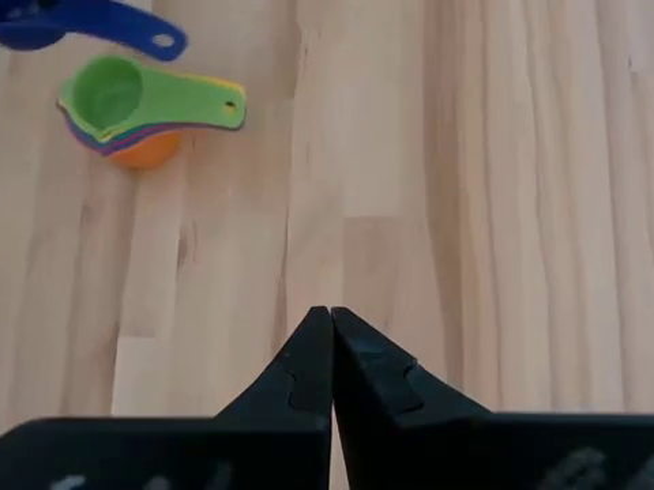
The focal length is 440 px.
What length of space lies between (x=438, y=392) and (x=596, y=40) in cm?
43.1

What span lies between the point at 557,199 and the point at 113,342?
379 mm

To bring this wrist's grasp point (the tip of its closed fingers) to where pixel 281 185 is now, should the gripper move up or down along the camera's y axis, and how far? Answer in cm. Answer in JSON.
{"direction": "up", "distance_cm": 6.9}

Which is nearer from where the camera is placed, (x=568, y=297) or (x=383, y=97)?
(x=568, y=297)

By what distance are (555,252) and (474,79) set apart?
0.517 ft

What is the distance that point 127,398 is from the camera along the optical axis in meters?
0.35

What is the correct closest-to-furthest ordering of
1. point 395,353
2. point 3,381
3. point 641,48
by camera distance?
1. point 395,353
2. point 3,381
3. point 641,48

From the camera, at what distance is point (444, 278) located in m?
0.36

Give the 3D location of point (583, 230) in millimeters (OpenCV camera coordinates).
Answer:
(200, -11, 363)

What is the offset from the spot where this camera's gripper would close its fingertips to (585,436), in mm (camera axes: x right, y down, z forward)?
(20, -3, -72)

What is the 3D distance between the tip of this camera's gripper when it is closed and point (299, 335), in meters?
0.02

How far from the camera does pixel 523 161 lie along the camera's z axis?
0.37 m

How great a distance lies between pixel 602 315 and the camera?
0.35 metres

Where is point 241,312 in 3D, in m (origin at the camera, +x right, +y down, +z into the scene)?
(-0.070, 0.055, 0.358)

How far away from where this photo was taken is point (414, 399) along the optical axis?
6.4cm

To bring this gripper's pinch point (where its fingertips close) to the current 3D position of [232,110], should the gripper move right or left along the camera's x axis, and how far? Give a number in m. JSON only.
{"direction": "left", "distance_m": 0.073}

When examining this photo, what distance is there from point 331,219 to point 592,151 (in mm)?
216

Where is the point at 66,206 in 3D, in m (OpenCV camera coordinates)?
(-0.233, -0.035, 0.377)

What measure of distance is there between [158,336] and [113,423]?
35.0 centimetres

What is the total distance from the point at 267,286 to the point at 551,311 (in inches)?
8.67

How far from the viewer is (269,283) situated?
36.2cm

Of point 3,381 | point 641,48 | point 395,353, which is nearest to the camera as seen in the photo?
point 395,353

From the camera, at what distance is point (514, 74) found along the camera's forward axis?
1.270 feet

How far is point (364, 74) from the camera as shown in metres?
0.39

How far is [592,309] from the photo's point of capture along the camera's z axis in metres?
0.35

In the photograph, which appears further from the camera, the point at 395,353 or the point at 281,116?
the point at 281,116

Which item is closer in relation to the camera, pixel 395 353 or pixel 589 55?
pixel 395 353
